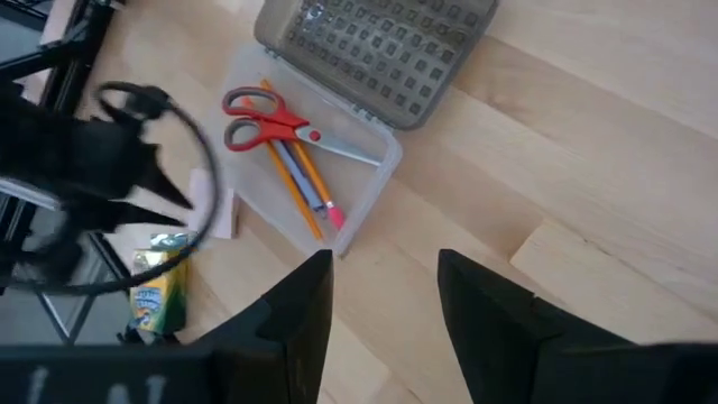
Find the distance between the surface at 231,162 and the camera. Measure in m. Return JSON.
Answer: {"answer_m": 0.42}
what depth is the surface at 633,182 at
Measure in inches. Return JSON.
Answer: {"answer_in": 10}
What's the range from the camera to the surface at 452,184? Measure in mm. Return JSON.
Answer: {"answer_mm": 304}
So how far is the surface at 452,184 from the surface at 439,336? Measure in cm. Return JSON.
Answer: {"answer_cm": 13}
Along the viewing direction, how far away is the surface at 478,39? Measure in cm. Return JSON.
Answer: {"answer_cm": 30}
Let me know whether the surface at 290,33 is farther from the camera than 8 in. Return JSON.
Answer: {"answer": true}
